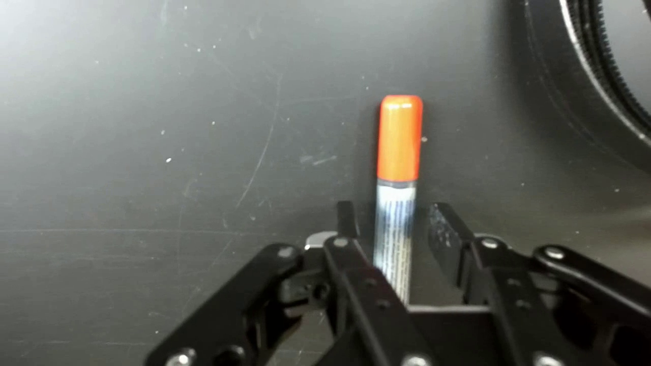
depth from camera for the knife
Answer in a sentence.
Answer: There isn't a knife in this view.
